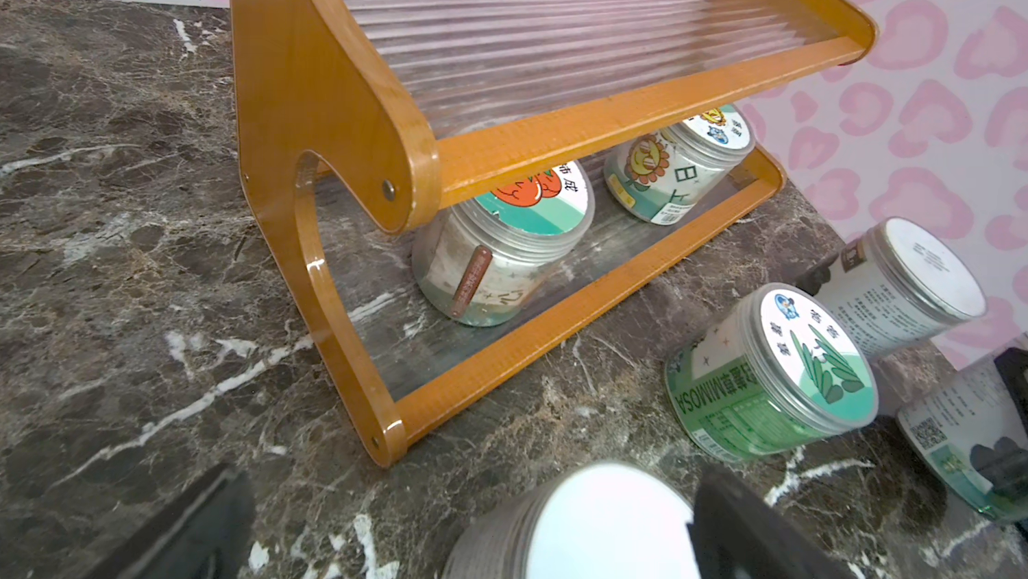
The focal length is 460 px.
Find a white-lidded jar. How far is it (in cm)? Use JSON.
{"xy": [900, 288], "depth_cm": 34.0}
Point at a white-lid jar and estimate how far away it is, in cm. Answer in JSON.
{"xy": [493, 242], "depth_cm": 22.9}
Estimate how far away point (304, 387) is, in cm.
24.9
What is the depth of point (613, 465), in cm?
17.5
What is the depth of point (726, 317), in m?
0.300
